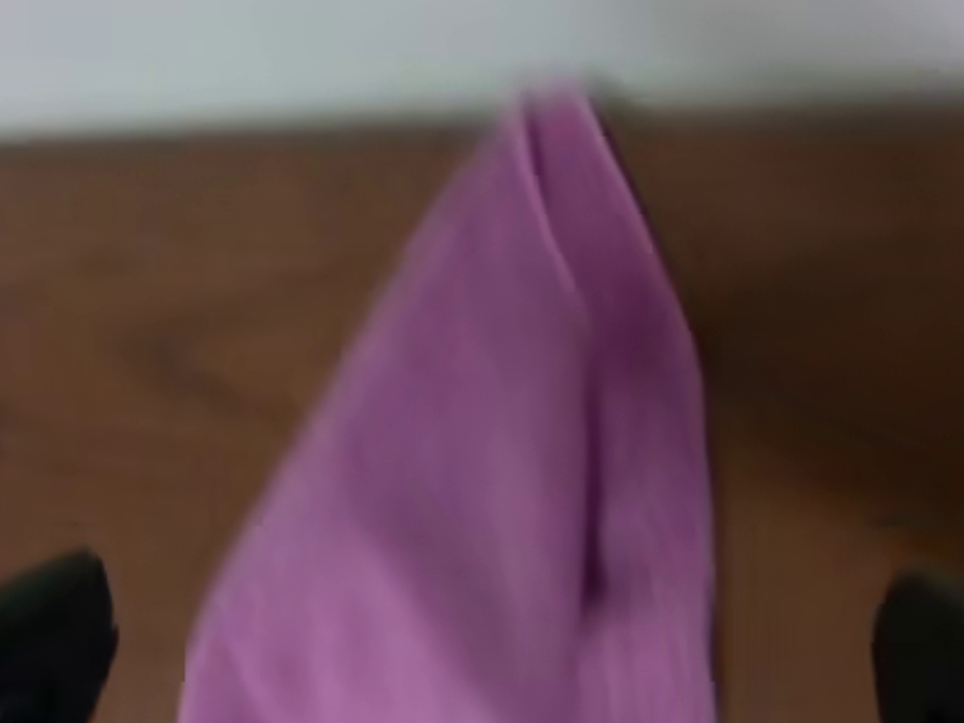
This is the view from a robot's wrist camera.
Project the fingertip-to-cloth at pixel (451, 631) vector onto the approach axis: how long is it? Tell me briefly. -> 4.8 inches more.
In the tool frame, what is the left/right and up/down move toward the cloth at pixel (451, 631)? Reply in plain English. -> 0.5 inches to the left and 4.8 inches down, then it's aligned.
